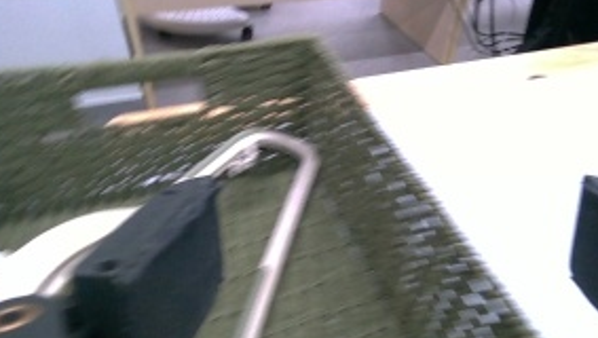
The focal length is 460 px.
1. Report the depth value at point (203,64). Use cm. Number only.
33.4
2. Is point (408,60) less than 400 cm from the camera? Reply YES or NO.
YES
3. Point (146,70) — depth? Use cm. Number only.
32.3
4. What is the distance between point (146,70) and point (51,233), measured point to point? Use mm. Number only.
128
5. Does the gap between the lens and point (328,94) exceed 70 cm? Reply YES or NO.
NO
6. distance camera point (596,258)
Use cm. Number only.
8.1
